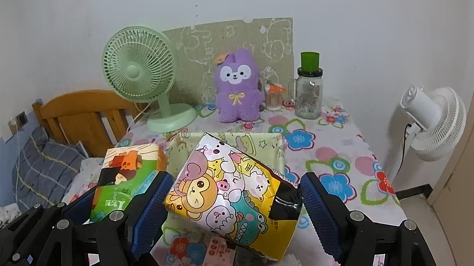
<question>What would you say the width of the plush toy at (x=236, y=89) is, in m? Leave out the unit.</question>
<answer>0.127</answer>
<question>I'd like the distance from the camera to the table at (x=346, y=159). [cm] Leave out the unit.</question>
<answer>39.2</answer>
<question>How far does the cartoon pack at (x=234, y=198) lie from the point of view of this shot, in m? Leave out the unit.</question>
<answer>0.099</answer>
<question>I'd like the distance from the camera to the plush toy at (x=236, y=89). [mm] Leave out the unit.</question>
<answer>563</answer>
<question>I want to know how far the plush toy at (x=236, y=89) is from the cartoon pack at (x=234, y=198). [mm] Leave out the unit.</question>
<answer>482</answer>
